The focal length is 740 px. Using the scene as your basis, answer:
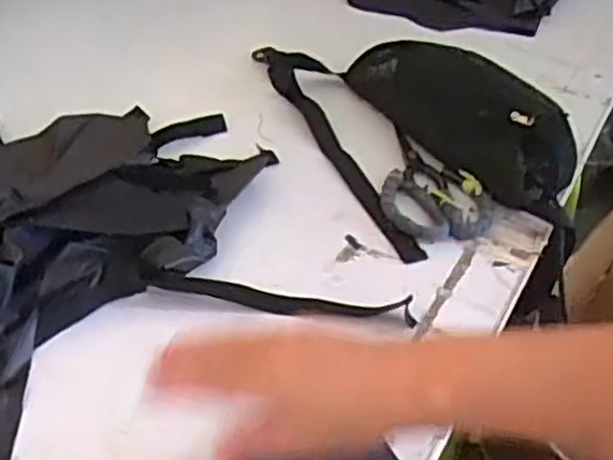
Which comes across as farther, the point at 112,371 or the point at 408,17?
the point at 408,17

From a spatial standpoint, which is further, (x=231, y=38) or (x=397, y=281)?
(x=231, y=38)

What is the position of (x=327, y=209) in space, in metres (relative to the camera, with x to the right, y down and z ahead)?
(0.020, -0.020, 0.688)

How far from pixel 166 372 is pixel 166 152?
335mm

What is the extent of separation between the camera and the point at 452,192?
0.712 metres

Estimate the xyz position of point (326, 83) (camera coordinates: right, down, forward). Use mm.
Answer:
(24, -170, 856)

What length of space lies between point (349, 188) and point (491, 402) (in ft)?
1.124

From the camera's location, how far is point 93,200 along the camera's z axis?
62.2cm

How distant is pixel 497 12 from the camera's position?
1020 mm

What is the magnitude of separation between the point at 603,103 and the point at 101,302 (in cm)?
63.1

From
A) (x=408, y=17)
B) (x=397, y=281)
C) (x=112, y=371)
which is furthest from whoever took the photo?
(x=408, y=17)

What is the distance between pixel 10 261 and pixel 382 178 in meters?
0.361

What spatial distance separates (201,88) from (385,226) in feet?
1.259

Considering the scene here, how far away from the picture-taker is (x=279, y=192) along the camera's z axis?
692 millimetres

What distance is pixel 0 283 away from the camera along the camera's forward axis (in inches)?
20.81

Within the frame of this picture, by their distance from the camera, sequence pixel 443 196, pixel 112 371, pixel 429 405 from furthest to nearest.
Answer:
pixel 443 196 → pixel 112 371 → pixel 429 405

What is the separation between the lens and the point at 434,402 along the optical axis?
401 mm

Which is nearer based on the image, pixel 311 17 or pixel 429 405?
pixel 429 405

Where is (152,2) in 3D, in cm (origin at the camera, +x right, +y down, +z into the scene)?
(-22.4, -33.1, 106.6)

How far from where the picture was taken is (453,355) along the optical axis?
0.410 meters

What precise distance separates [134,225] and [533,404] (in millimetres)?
359

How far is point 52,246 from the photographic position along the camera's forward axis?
0.584 m

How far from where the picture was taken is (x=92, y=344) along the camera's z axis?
21.95 inches
